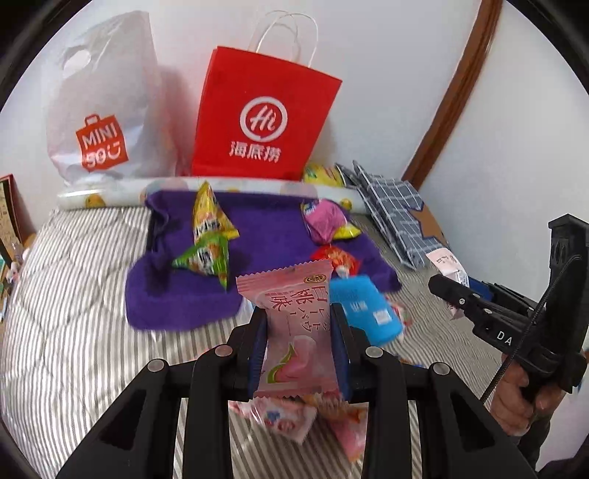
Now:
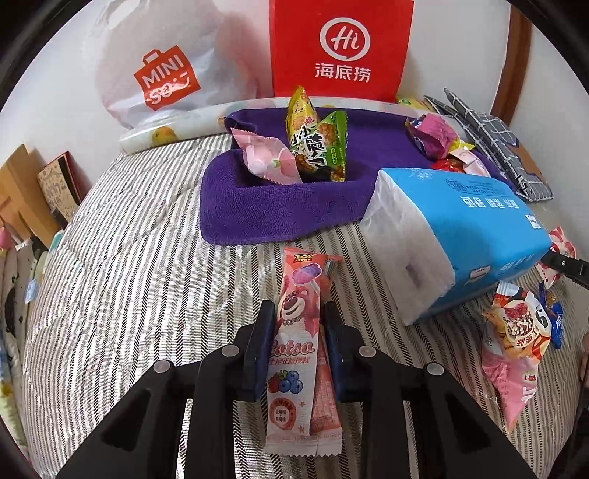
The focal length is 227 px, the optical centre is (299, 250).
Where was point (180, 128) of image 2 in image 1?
[108, 198]
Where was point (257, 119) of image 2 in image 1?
[171, 201]
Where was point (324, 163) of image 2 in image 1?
[212, 272]
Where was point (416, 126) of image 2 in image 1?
[307, 214]
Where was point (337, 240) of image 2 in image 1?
[219, 332]
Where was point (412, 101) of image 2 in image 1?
[319, 173]
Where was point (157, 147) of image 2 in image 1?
[88, 210]
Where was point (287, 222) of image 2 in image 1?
[183, 321]
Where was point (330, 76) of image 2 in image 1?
[242, 155]
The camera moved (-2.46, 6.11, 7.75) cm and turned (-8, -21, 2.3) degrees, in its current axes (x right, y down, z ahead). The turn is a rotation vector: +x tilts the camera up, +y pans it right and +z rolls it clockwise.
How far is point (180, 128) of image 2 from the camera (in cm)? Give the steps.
Match in image 1: (108, 198)
Lens distortion: too large to triangulate
Depth ≈ 26.0 cm
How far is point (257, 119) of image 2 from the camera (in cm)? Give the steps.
Match in image 1: (171, 201)
Lens distortion: too large to triangulate
Depth ≈ 26.7 cm
